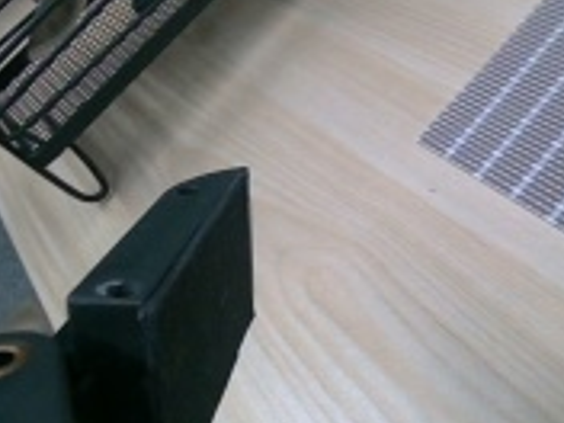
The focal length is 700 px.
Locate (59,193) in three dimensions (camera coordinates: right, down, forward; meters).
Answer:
(-0.086, -0.008, 0.292)

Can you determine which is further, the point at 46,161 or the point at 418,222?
the point at 46,161

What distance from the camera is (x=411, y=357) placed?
161 mm

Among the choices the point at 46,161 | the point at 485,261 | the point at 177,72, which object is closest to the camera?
the point at 485,261

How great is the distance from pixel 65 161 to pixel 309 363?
16.6 cm

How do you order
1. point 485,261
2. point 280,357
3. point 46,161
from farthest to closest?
point 46,161 → point 280,357 → point 485,261

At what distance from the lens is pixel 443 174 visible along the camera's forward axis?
184 mm

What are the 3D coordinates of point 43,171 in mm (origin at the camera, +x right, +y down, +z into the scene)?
(-79, -14, 251)

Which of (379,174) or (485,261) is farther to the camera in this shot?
(379,174)

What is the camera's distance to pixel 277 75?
25.2 cm

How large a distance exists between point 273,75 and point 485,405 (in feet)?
0.487

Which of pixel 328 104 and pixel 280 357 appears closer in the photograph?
pixel 280 357

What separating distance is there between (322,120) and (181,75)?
88 millimetres

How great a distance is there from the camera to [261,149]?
0.770 feet

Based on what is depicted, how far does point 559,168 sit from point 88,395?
128mm

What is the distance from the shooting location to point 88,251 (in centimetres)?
25.8

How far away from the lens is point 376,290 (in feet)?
0.581

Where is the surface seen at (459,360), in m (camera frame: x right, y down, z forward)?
(0.040, 0.033, 0.153)

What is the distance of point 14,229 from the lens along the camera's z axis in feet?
0.970

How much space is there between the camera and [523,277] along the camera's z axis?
154mm

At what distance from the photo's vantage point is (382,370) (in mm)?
164

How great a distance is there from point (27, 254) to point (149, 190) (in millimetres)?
58

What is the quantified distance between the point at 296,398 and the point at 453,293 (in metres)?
0.046
